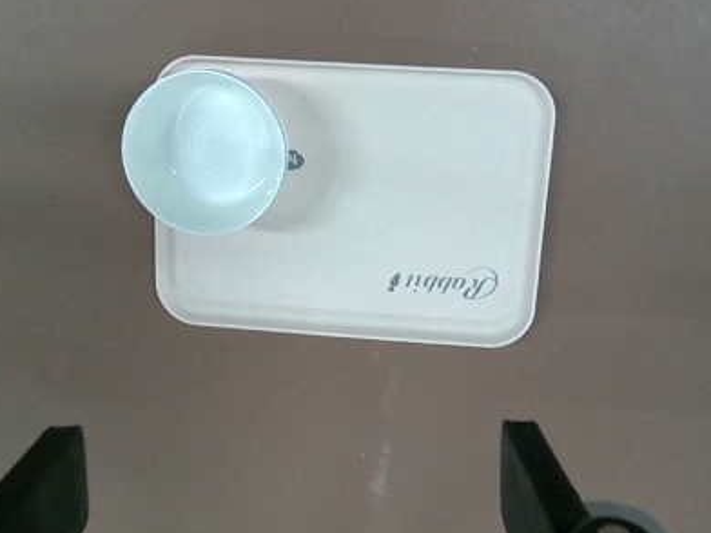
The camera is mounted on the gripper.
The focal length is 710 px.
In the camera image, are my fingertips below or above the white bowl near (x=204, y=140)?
Below.
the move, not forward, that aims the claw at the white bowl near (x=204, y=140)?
Left 9.5 cm and up 5.3 cm.
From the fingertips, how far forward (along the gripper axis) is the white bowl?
About 38.1 cm.
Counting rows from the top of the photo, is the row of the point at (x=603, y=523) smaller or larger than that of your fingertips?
Larger.
